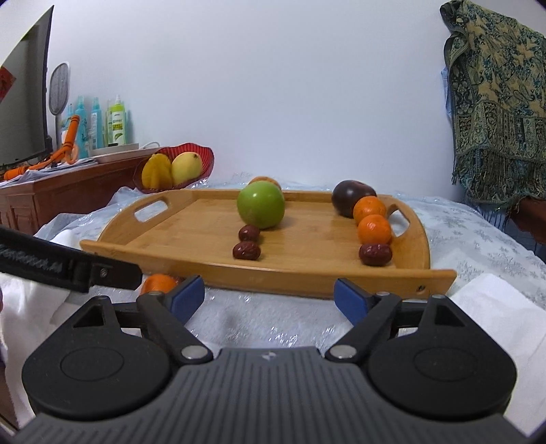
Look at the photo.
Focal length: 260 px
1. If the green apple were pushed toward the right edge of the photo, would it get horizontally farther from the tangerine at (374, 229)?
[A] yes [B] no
B
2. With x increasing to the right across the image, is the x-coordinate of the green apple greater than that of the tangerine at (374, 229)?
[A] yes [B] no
B
